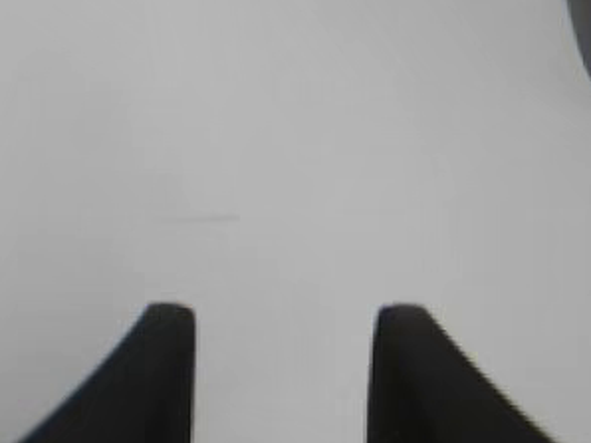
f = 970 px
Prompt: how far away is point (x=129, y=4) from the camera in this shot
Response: The depth is 0.516 m.

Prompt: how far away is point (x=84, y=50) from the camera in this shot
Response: The depth is 0.497 m.

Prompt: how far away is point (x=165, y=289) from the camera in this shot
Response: The depth is 0.423 m.

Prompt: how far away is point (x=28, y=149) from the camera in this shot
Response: The depth is 0.461 m.

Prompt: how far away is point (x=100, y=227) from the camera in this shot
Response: The depth is 0.439 m.

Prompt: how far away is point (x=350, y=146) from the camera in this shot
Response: The depth is 0.469 m.

